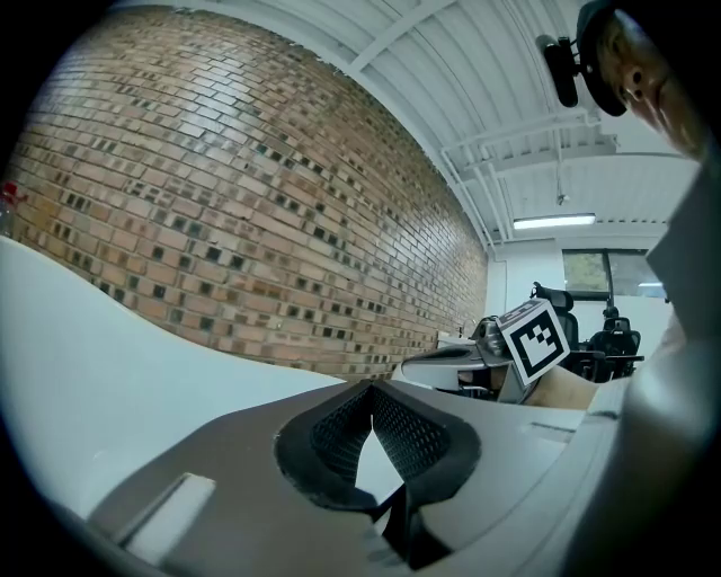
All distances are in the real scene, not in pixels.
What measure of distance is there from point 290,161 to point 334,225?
35.2 centimetres

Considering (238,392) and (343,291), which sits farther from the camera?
(343,291)

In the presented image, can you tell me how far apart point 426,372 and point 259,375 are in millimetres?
593

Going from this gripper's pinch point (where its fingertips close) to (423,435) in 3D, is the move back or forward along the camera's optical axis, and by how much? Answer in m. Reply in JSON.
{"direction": "back", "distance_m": 0.052}

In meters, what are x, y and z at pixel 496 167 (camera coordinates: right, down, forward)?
(1.512, -1.389, 1.397)

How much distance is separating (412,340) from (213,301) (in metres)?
1.179

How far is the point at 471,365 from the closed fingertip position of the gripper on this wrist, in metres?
0.125

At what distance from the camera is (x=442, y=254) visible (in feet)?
4.800

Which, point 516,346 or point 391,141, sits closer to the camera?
point 516,346

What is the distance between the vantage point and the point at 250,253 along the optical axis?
0.545 m

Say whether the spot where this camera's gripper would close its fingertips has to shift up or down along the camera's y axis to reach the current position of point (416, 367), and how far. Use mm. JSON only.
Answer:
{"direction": "down", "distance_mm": 47}

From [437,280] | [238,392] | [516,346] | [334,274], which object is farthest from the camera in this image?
[437,280]

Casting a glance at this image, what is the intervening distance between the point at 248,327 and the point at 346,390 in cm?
61.5

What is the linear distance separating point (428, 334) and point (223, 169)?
5.242ft

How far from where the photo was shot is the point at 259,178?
1.759ft

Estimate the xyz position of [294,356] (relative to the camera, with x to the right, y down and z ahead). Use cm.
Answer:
(-28.7, 28.3, 65.7)

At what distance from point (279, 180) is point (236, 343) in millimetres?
653

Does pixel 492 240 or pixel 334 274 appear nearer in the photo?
pixel 334 274

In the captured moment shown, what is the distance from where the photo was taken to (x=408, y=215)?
1132mm

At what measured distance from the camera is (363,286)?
0.881 m

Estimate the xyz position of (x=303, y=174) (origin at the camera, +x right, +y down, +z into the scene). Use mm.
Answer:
(-265, -511, 650)

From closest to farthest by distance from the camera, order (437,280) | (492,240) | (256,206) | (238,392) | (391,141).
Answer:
(238,392), (256,206), (391,141), (437,280), (492,240)

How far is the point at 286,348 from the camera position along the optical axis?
0.636 metres

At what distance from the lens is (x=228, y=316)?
1.639 feet

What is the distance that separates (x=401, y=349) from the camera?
3.639ft

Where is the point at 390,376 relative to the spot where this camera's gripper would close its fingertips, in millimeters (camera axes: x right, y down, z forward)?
(169, 527, 932)

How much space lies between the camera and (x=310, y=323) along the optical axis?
0.702m
